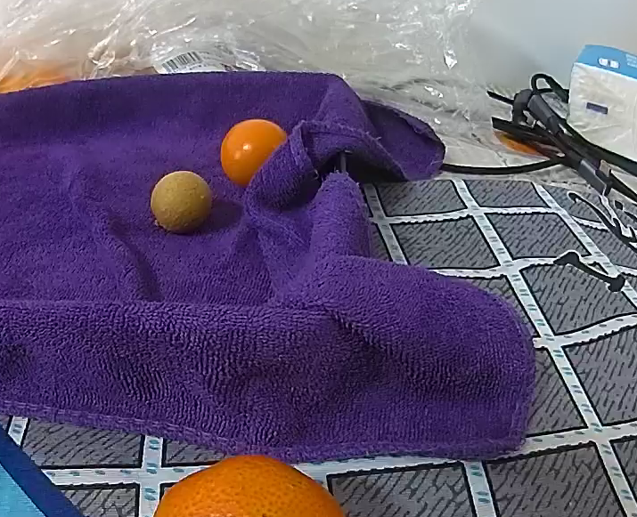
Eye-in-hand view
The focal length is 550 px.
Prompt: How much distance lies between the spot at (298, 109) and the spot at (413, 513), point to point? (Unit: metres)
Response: About 0.217 meters, straight-line.

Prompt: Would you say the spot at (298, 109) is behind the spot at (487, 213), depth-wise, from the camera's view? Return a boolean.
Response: true

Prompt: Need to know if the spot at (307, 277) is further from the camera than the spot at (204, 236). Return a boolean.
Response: false

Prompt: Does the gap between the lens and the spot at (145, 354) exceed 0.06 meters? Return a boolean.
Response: true

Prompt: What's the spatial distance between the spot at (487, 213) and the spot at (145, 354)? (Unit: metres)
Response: About 0.166 meters apart.

